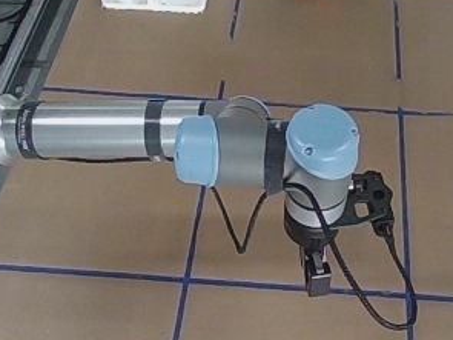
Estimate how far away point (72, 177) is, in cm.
114.8
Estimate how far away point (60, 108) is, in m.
0.728
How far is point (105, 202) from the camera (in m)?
1.116
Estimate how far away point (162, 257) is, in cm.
104.7
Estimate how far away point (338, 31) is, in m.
1.376
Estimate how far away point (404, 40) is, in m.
1.357
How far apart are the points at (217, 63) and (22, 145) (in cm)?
63.8
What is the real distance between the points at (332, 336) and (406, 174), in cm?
35.5
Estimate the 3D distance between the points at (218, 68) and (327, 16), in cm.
30.7
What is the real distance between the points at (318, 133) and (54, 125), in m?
0.357
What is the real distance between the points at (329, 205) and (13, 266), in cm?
70.4
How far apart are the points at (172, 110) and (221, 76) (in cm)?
58.3
